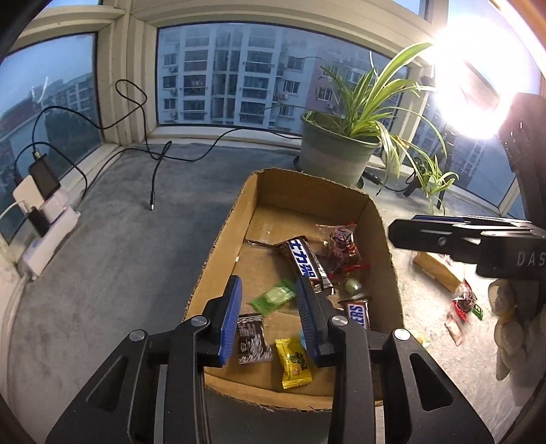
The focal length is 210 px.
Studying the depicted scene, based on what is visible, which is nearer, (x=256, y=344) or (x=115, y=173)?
(x=256, y=344)

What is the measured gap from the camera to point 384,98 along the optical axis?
0.794 ft

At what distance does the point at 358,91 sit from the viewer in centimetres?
28.2

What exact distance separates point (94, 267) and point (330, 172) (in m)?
0.38

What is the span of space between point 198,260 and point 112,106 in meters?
0.45

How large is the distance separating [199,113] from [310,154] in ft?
1.07

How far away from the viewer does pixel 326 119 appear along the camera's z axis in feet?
1.23

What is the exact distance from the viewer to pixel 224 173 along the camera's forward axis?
376mm

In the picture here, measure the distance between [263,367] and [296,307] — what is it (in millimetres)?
73

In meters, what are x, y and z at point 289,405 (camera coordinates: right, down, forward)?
(0.012, 0.111, 0.096)

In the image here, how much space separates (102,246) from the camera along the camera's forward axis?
217 millimetres

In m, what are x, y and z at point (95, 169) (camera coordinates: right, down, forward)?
(-0.380, -0.126, 0.329)

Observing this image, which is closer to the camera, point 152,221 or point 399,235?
point 399,235

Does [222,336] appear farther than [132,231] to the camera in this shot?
No

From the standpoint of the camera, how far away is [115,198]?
11.24 inches

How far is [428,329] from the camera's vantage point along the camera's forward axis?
19.6 centimetres

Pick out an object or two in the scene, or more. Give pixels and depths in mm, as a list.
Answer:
- potted plant (336,155): 314 mm
- green packet (273,300): 201 mm
- open cardboard box (221,246): 187 mm

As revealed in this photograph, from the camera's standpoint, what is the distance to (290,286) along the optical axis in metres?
0.22
